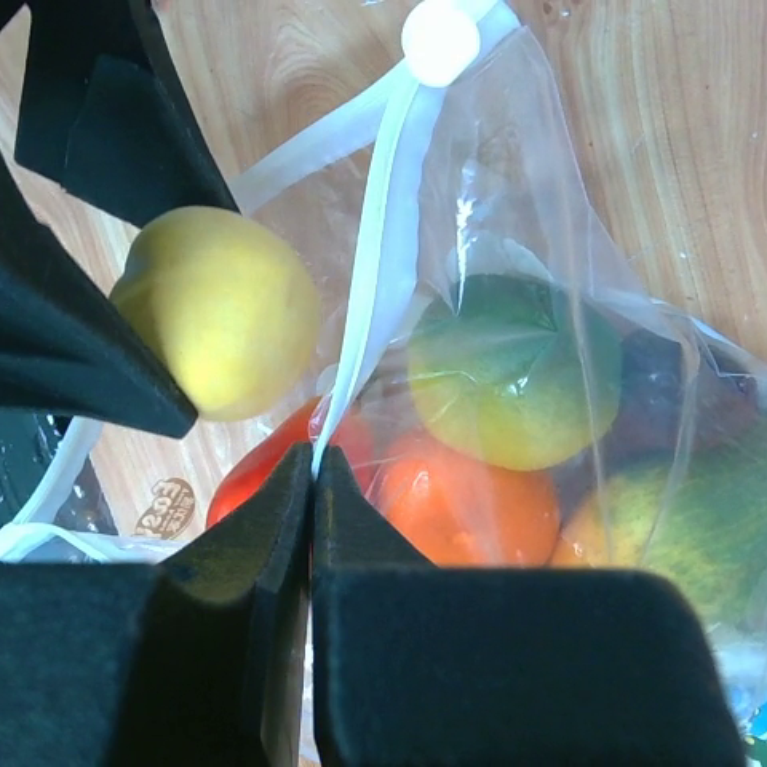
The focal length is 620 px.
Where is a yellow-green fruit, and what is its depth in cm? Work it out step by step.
Position in the image: (214, 291)
Opposite edges: (158, 218), (290, 387)
Size in pixels = √((290 - 158)² + (387 - 218)²) = 214 px
Actual size ≈ 5.8 cm
Depth = focal length · actual size / size in pixels = 620 · 5.8 / 214 = 16.8 cm
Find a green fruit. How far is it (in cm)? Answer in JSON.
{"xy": [502, 387], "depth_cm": 23.7}
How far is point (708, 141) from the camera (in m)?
0.237
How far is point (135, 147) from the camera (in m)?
0.180
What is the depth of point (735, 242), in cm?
24.3
